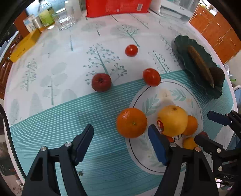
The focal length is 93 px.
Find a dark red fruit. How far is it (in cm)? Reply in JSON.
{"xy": [101, 82], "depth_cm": 14.1}
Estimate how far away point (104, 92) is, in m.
0.165
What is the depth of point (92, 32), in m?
0.208
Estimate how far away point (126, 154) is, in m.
0.140
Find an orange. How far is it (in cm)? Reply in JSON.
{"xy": [132, 123], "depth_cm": 12.0}
